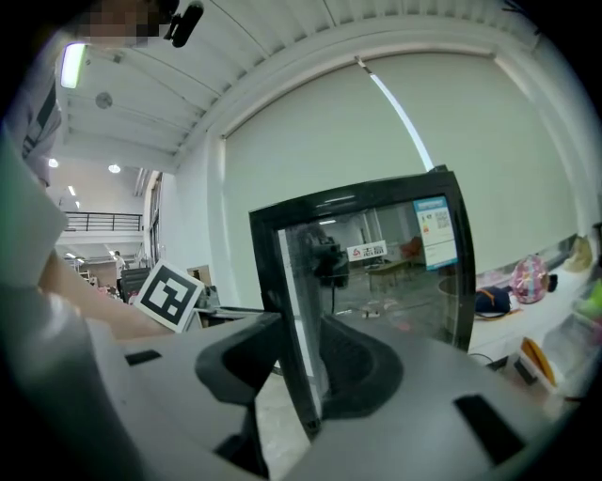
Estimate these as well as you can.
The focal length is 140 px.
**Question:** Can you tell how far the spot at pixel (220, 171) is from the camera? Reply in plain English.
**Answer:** 139 cm or so.

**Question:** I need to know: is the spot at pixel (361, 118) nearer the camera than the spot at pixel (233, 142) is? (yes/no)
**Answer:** Yes.

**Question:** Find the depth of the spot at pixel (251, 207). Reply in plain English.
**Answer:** Estimated at 121 cm.

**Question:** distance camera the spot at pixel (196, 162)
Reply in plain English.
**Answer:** 139 cm from the camera.

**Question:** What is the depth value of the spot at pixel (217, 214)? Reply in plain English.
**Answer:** It's roughly 131 cm from the lens.

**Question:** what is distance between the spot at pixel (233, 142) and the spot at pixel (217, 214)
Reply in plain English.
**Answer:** About 89 cm.

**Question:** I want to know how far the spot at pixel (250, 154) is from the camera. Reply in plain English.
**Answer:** The depth is 122 cm.

